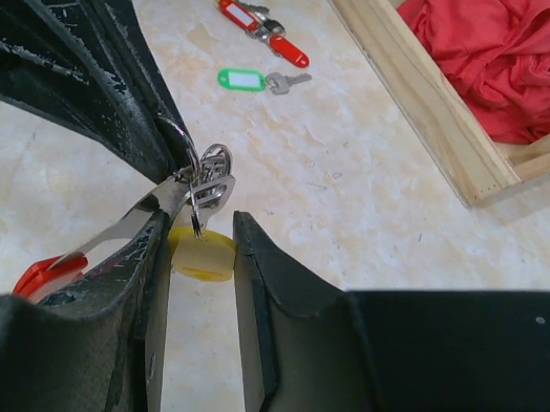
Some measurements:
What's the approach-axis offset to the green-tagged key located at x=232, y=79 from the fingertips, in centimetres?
23.4 centimetres forward.

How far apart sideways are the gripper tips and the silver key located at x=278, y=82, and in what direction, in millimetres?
For the silver key located at x=278, y=82: 65 millimetres right.

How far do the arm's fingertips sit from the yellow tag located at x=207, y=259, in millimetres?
The fingertips are 25 millimetres from the yellow tag located at x=207, y=259.

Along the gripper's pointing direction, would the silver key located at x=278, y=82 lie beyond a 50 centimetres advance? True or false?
False

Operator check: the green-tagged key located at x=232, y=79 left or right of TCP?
Hmm, right.

